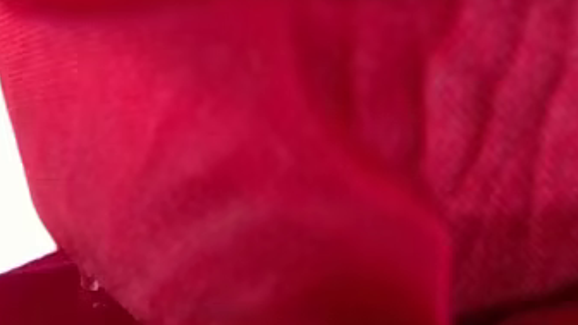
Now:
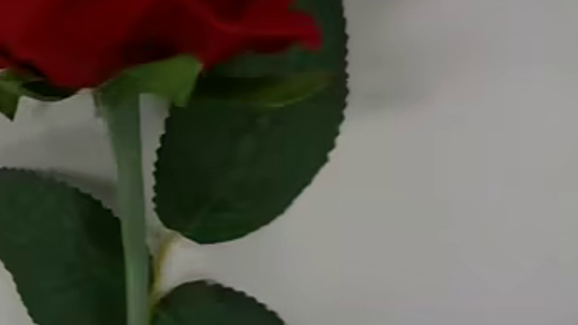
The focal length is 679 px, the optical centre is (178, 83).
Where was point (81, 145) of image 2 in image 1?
out of view
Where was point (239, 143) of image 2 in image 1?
out of view
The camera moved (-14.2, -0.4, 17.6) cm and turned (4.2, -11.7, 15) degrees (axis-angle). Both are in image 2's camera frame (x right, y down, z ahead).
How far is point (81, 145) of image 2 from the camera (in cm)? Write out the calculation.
In image 1: out of view, so can't triangulate
Depth by eye ≈ 17.6 cm
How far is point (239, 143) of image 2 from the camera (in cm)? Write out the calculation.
In image 1: out of view, so can't triangulate
Depth by eye ≈ 15.8 cm
